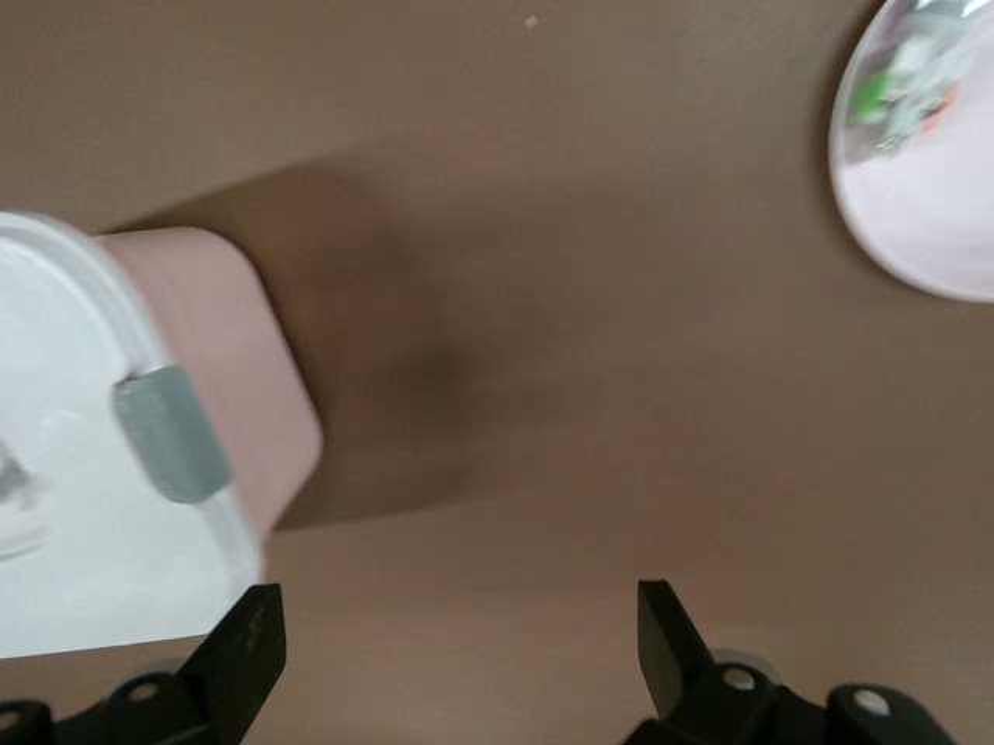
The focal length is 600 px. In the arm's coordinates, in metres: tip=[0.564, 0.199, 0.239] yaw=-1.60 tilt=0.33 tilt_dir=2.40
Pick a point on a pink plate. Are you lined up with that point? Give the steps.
Pink plate: pixel (932, 204)
Going straight down, the gripper lands at: (562, 335)
Offset right in the image ≈ 0.196 m
Offset up in the image ≈ 0.083 m
Image right, in the arm's axes = (cos(yaw), sin(yaw)) = (cos(-1.60), sin(-1.60)) = (-0.029, -1.000)
Image up, in the arm's axes = (-sin(yaw), cos(yaw)) = (1.000, -0.029)
Move = offset right × image right + offset up × image up = 0.196 × (-0.029, -1.000) + 0.083 × (1.000, -0.029) = (0.077, -0.198) m
Target = tip + move = (0.564, 0.199) + (0.077, -0.198) = (0.641, 0.001) m
Length of the move = √(0.077² + (-0.198)²) = 0.212 m
Lined up (within 0.02 m)? 0.212 ≥ 0.02, so no
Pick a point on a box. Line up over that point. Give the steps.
Box: pixel (93, 466)
Going straight down, the gripper lands at: (562, 335)
Offset right in the image ≈ -0.211 m
Offset up in the image ≈ -0.030 m
Image right, in the arm's axes = (cos(yaw), sin(yaw)) = (cos(-1.60), sin(-1.60)) = (-0.029, -1.000)
Image up, in the arm's axes = (-sin(yaw), cos(yaw)) = (1.000, -0.029)
Move = offset right × image right + offset up × image up = -0.211 × (-0.029, -1.000) + (-0.030) × (1.000, -0.029) = (-0.024, 0.212) m
Target = tip + move = (0.564, 0.199) + (-0.024, 0.212) = (0.540, 0.411) m
Length of the move = √((-0.024)² + 0.212²) = 0.213 m
Lined up to begin with (within 0.02 m)? 0.213 ≥ 0.02, so no
